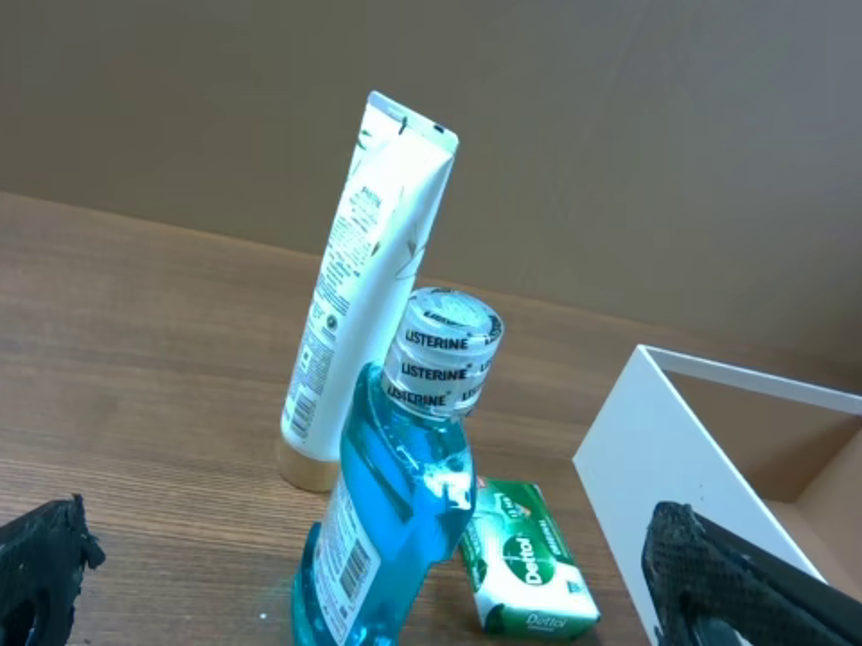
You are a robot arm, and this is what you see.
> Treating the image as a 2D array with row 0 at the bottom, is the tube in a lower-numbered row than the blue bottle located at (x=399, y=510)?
No
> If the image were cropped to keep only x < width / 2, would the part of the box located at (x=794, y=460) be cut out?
Yes
